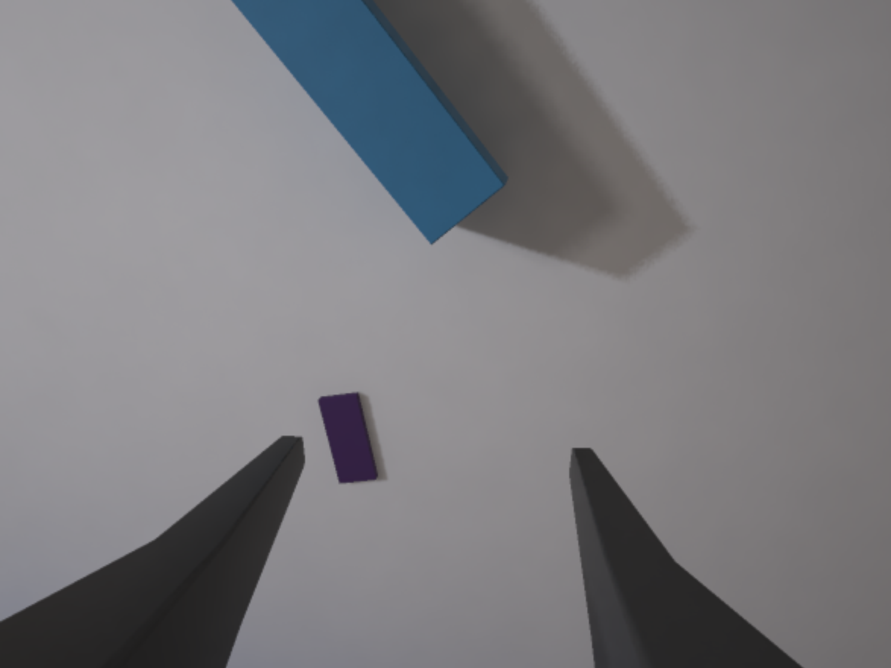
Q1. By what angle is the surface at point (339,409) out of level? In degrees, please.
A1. 0

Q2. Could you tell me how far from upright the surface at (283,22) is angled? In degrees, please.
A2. 90

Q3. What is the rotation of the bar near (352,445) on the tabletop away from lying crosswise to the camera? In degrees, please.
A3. 80

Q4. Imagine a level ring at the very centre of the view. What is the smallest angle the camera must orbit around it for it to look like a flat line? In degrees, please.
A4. 71

